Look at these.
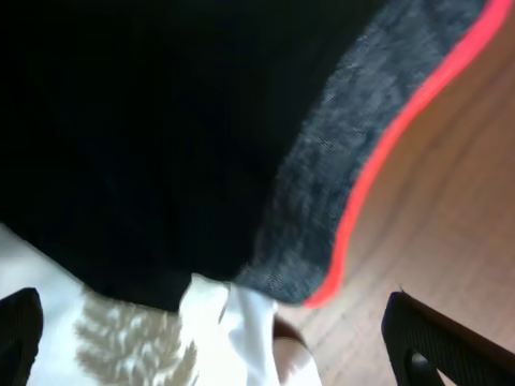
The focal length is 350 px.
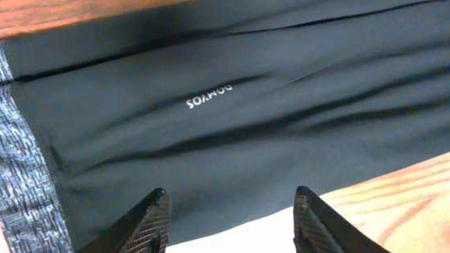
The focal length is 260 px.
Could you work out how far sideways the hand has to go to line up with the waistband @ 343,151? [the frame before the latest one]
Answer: Around 5.2 centimetres right.
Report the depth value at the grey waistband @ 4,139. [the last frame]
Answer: Roughly 18.6 centimetres.
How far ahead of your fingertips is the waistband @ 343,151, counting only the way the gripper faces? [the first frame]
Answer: 6.0 centimetres or so.
